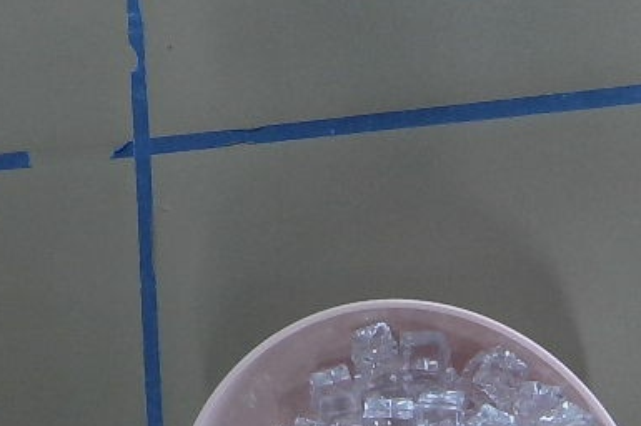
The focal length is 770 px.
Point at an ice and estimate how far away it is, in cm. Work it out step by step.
Position in the image: (440, 408)
Edges: (415, 425), (463, 425)
Apparent span = 463 - 415 = 48 px
True span ≈ 2.3 cm
Distance from the camera = focal length * true span / apparent span = 770 * 2.3 / 48 = 36.9 cm
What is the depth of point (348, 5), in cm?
44.2
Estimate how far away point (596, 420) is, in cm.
31.4
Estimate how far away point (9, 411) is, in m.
0.454
